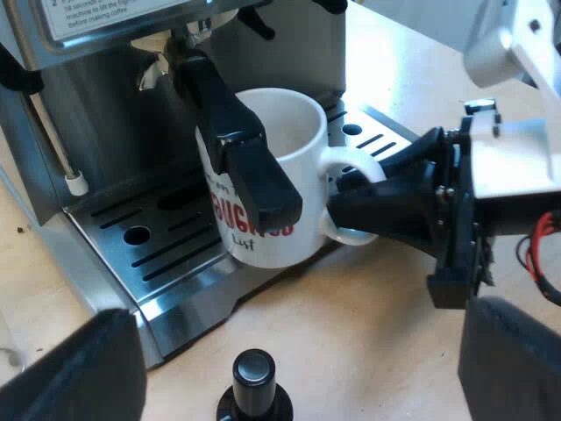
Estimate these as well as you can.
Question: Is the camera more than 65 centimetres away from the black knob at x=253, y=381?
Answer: no

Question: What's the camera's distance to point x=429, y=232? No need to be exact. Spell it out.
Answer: thirty centimetres

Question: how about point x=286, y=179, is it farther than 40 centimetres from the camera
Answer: no

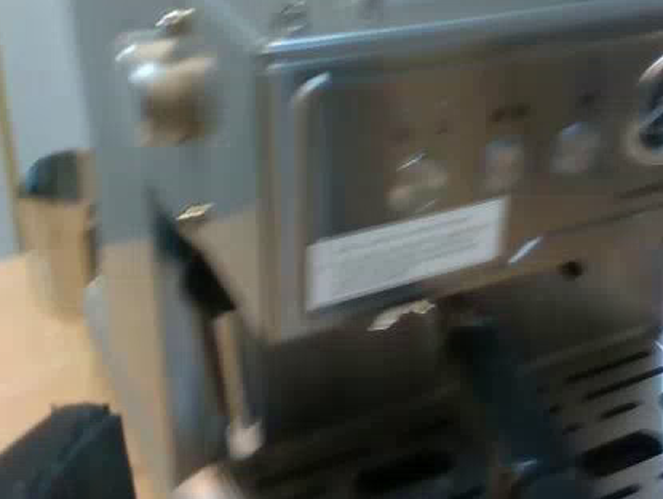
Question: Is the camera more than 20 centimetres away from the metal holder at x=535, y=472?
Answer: yes

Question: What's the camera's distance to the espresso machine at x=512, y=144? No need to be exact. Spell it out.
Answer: twenty-nine centimetres

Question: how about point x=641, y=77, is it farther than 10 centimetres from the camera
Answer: yes

